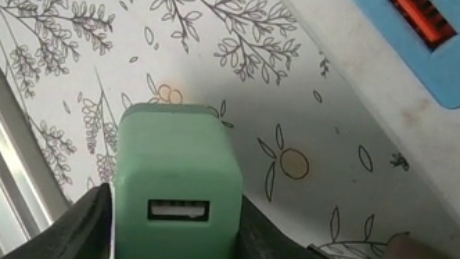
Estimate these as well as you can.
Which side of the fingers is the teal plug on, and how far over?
0.3 centimeters right

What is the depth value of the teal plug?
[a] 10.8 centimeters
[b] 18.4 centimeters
[a]

